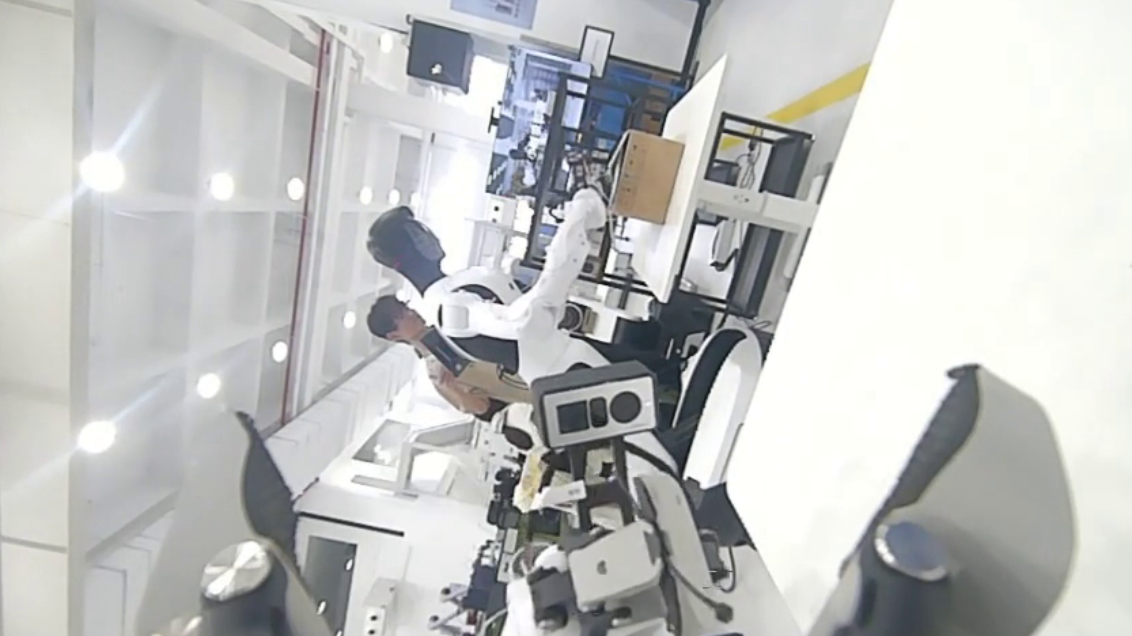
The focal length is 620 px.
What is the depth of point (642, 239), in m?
2.087
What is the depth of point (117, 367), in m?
3.840
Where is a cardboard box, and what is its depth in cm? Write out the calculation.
Pixel: (647, 159)
Edge pixels: (632, 217), (652, 135)
Span in the image = sqrt((652 - 632)**2 + (217 - 135)**2) = 84 px
Real span ~ 21.7 cm
Depth = focal length * real span / span in the image = 620 * 21.7 / 84 = 160.2 cm
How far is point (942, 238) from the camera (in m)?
0.390
